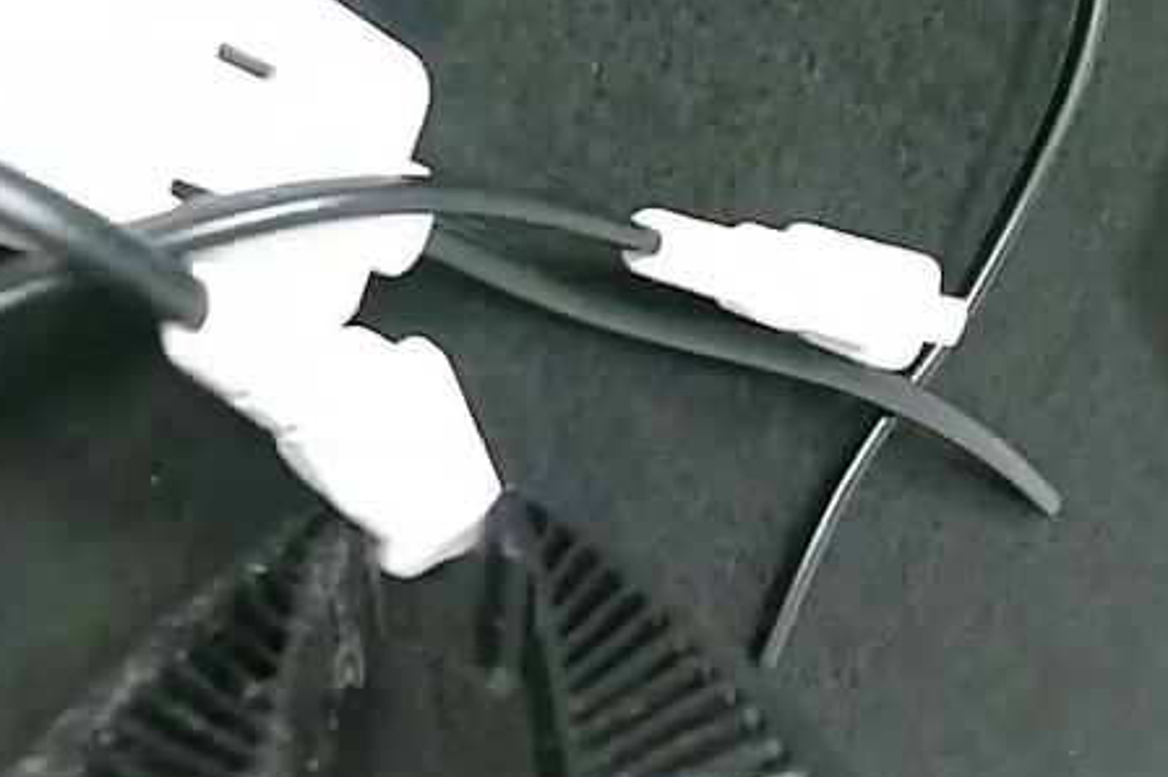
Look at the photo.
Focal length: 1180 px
To grasp the plug near [866, 298], what opening width is needed? Report lengths in mm. -> 13 mm
In this picture, how far from the camera is the plug near [866, 298]? Report lengths in mm. -> 141 mm
